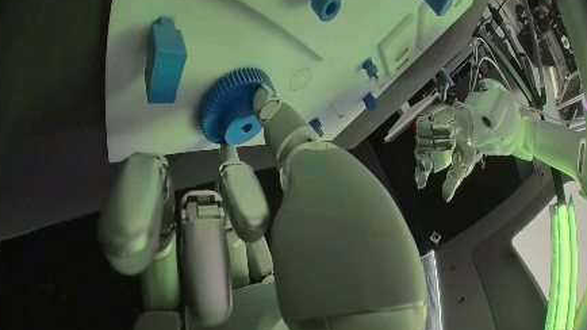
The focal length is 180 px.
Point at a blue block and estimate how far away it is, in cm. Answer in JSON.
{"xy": [164, 57], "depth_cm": 5.1}
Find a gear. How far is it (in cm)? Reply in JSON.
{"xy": [236, 103], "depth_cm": 11.2}
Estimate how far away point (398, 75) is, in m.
0.261
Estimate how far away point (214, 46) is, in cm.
8.6
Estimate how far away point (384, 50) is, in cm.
16.7
